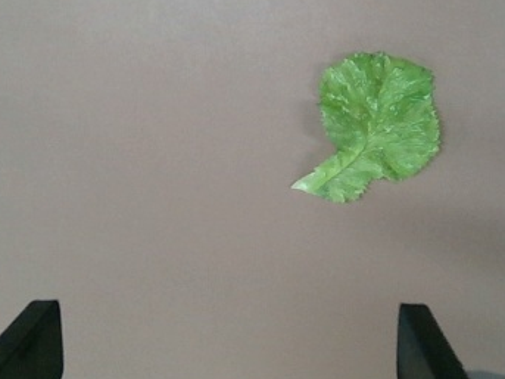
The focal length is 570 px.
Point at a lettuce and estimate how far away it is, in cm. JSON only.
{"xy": [376, 98], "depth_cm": 55.0}
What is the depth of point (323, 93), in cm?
56.2
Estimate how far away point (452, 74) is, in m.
0.543
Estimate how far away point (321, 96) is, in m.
0.564
